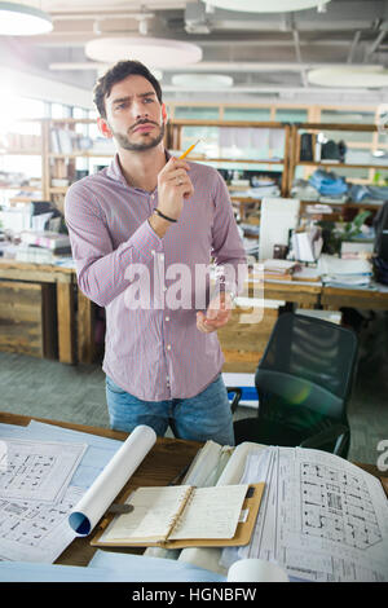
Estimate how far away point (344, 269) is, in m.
3.436
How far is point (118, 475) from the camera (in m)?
1.011
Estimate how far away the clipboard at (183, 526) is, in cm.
88.2
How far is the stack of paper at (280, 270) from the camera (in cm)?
338.8
